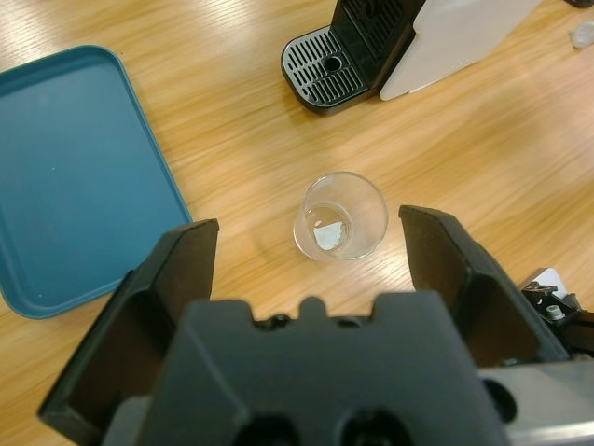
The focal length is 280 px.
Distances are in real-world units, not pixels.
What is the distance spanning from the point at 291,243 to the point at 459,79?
30.5 centimetres

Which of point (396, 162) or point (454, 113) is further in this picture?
point (454, 113)

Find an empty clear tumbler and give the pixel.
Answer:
(340, 216)

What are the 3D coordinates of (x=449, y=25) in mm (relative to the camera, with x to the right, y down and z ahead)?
(131, -168, 241)

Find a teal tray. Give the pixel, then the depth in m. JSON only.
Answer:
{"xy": [64, 176], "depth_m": 0.271}

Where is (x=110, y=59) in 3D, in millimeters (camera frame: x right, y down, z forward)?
(-190, -167, 294)

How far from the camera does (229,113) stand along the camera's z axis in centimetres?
30.7

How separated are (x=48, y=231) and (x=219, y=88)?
0.219 m

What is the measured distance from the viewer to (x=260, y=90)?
0.317 metres

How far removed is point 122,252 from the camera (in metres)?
0.266

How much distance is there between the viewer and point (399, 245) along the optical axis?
30.8 cm

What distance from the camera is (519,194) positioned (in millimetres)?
344

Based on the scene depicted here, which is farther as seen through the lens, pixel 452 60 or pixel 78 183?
pixel 452 60

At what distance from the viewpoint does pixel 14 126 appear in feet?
0.891

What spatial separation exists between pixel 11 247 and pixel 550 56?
701 millimetres

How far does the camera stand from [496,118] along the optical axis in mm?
359

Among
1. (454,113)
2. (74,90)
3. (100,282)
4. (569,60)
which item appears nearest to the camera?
(100,282)

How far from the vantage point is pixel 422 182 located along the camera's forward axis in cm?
32.7
